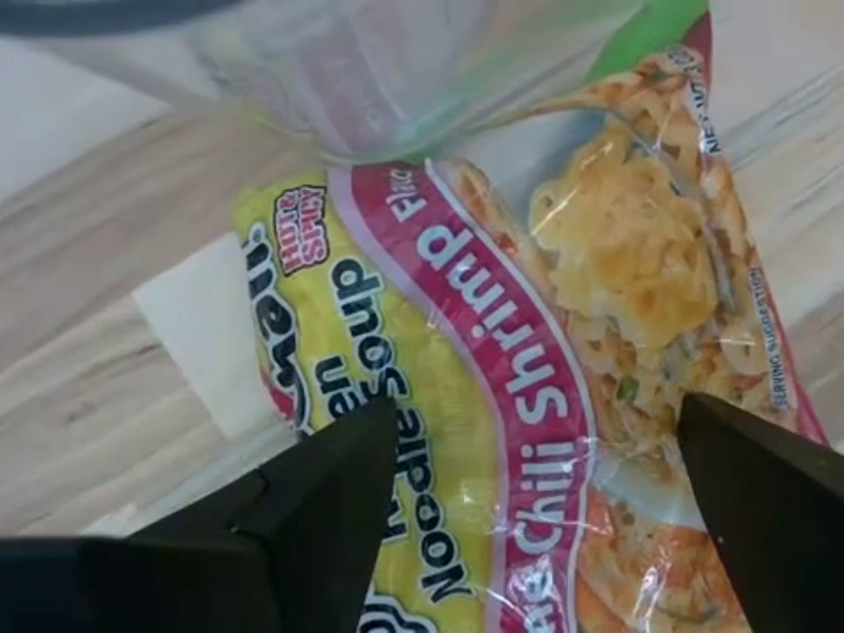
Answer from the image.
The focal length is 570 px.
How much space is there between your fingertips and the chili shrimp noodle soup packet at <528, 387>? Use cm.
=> 1.0 centimeters
